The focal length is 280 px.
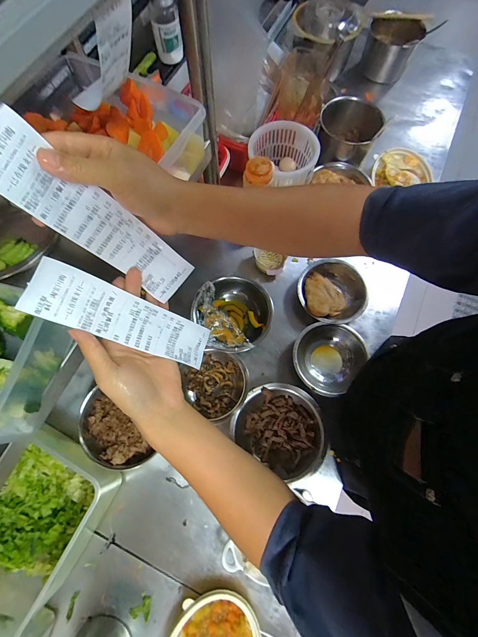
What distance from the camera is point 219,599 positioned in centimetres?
51.6

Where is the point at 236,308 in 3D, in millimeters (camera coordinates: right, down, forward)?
(-7, -25, 719)

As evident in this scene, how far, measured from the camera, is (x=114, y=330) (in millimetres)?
297

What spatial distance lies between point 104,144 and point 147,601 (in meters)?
0.76

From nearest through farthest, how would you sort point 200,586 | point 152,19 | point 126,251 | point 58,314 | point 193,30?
1. point 58,314
2. point 126,251
3. point 193,30
4. point 200,586
5. point 152,19

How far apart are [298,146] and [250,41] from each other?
25.8 cm

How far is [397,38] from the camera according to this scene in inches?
39.83

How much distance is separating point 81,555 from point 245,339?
0.54 m

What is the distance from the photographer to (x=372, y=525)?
0.29 m

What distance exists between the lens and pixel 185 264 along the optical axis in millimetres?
310

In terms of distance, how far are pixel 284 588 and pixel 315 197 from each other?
1.326 feet

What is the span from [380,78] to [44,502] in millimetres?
1550

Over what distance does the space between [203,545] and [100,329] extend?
1.739ft

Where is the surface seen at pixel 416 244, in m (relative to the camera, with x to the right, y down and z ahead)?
(0.172, -0.071, 0.273)

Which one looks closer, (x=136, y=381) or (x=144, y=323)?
(x=136, y=381)

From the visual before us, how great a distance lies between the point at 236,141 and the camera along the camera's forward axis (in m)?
0.75

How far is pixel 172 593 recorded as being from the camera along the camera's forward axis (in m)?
0.54

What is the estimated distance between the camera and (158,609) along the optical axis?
0.54 metres

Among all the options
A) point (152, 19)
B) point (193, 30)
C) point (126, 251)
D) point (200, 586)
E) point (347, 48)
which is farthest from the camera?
point (347, 48)

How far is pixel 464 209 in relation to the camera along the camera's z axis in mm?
244

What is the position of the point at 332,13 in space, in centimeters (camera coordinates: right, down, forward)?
(28.4, -92.3, 85.6)

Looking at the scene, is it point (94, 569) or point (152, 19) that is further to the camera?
point (152, 19)

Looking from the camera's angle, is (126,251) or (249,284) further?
(249,284)
